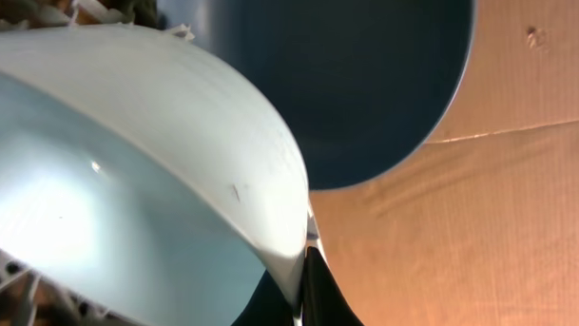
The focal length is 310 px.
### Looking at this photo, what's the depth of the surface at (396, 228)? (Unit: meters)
Roughly 0.482 meters.

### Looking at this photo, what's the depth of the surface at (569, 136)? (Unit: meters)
Roughly 0.372 meters.

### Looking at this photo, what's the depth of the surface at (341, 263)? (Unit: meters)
Roughly 0.536 meters.

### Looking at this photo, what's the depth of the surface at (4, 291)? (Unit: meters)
Roughly 0.164 meters.

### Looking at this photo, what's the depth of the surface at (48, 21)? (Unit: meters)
Roughly 0.190 meters.

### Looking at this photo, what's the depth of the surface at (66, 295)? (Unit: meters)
Roughly 0.188 meters.

